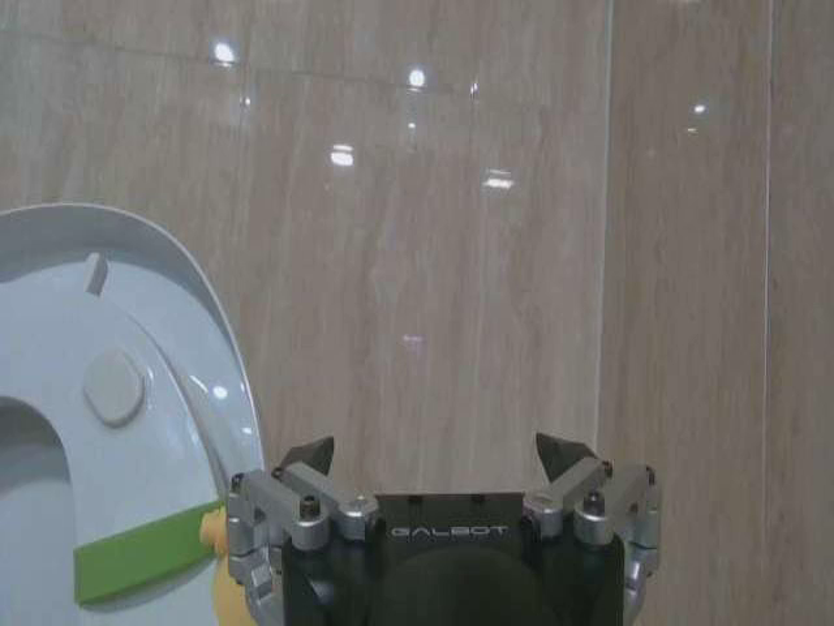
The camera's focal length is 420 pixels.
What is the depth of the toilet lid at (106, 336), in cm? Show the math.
Physical size ≈ 19.1 cm
Edges: (60, 204), (168, 515)
Size in pixels = √((168 - 60)² + (515 - 204)²) = 329 px
Depth = focal length · physical size / size in pixels = 420 · 19.1 / 329 = 24.4 cm
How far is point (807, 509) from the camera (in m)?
0.26
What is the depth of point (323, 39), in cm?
57.2
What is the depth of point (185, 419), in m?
0.23
